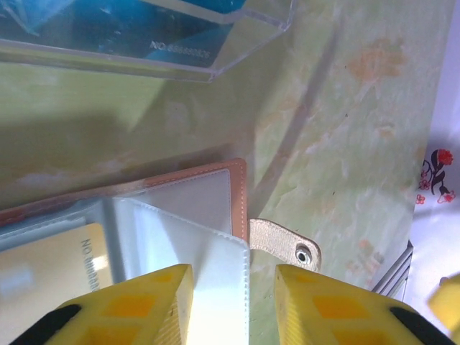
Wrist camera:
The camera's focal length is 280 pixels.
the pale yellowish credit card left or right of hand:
Left
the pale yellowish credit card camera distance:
0.09 metres
